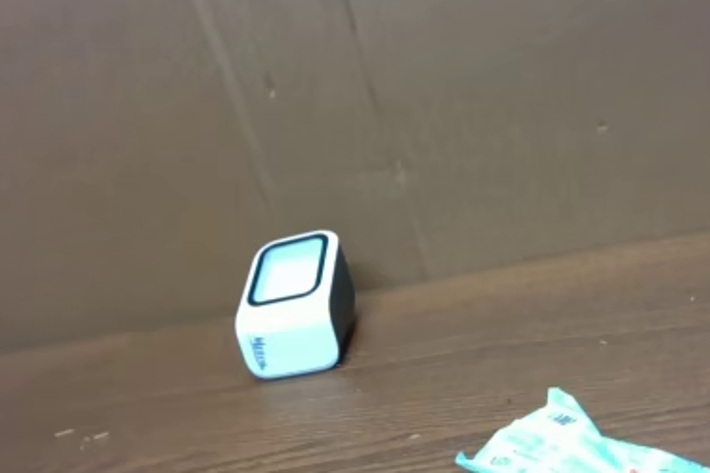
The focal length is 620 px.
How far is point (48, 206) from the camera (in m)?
0.745
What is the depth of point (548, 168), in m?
0.579
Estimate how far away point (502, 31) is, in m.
0.532
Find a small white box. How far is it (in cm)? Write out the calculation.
Pixel: (296, 302)
Edges: (237, 317), (353, 293)
Apparent size = √((353 − 237)² + (317 − 293)²) = 118 px
Actual size ≈ 10.8 cm
Distance from the camera = focal length × actual size ÷ apparent size = 620 × 10.8 ÷ 118 = 56.7 cm
